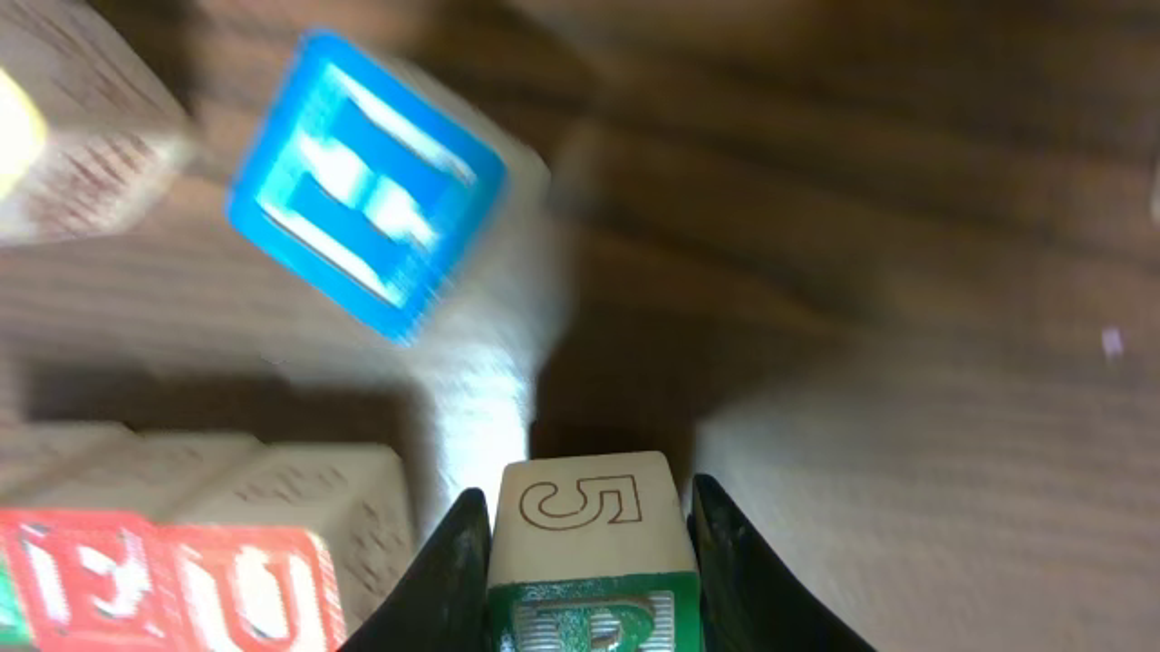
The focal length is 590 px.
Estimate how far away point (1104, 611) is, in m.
0.110
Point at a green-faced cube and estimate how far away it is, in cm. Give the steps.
Pixel: (593, 582)
Edge pixels: (492, 552), (691, 552)
Size in the image = 691 - 492 = 199 px
Actual size ≈ 2.9 cm
Distance = focal length * actual size / size in the image = 590 * 2.9 / 199 = 8.6 cm
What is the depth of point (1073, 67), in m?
0.090
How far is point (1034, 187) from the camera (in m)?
0.095
